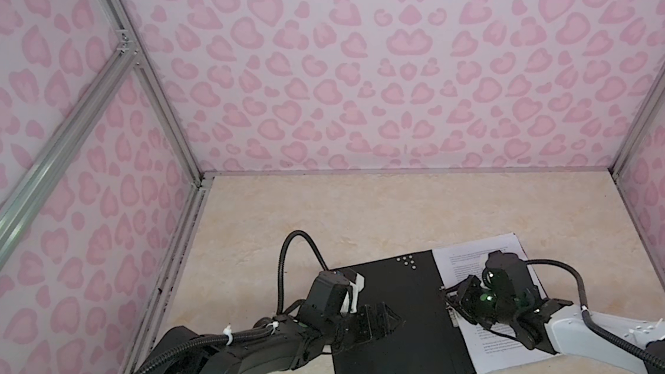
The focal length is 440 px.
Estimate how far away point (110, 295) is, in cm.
91.0
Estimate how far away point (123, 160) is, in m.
0.960
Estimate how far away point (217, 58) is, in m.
1.004
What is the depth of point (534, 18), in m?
0.949
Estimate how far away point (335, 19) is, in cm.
94.8
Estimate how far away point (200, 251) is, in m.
1.073
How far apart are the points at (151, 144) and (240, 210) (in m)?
0.261
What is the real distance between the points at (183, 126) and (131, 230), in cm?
31.0
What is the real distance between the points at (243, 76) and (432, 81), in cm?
44.9
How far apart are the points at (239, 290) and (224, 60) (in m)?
0.524
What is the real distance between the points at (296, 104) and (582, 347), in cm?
83.4
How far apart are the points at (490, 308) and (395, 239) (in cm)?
36.5
